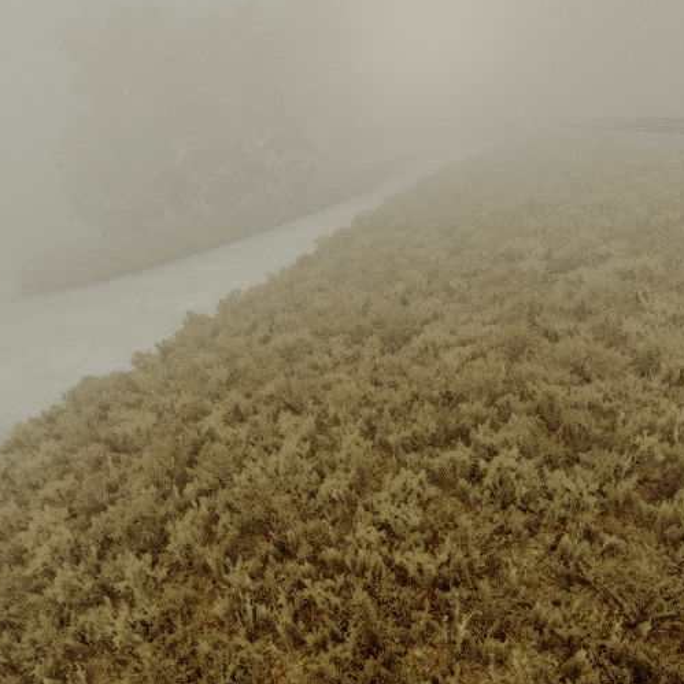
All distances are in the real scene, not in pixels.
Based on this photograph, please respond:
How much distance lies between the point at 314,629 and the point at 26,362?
16.1m

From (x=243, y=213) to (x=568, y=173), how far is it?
88.9 feet

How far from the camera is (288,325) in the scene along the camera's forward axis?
34.4ft

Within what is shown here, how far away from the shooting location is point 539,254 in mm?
11402

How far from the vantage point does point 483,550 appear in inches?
168

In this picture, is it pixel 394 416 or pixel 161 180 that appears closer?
pixel 394 416

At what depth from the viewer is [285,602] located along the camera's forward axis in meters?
4.01

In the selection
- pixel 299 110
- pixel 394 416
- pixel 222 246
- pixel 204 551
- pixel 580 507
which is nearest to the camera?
pixel 580 507

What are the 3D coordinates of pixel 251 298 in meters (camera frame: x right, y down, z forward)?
(-2.95, -1.36, 14.02)

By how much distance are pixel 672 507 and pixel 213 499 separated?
16.3 ft

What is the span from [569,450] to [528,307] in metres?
4.02

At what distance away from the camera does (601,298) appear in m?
8.21

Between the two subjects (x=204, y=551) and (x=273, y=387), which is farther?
(x=273, y=387)

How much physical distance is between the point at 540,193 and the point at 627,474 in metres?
15.0

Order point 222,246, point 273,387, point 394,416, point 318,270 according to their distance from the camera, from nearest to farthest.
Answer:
point 394,416 → point 273,387 → point 318,270 → point 222,246

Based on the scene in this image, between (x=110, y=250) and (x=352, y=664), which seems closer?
(x=352, y=664)

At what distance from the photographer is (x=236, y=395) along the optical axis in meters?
7.85
